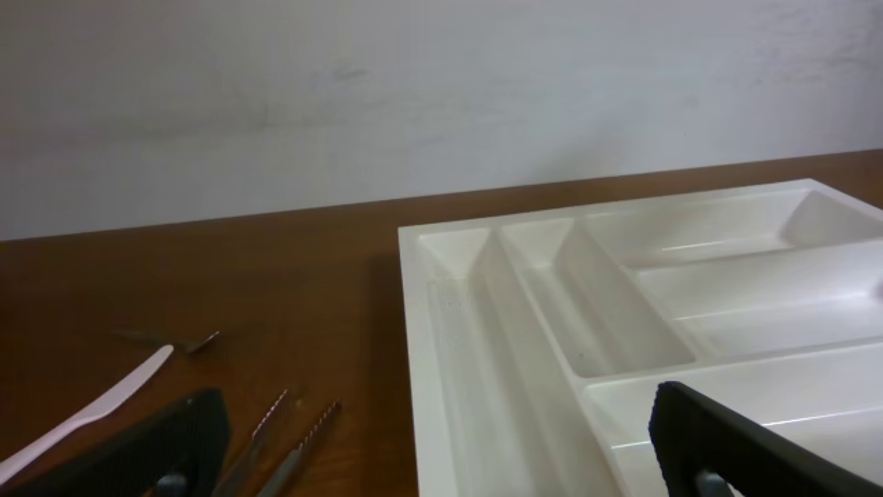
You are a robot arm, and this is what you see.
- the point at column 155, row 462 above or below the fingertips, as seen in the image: Below.
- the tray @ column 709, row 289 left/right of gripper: Right.
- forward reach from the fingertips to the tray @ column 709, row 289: 24.3 cm.
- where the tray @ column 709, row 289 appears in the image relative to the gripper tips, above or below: Above.
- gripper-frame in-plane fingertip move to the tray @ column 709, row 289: 21.8 cm right; 11.7 cm down.
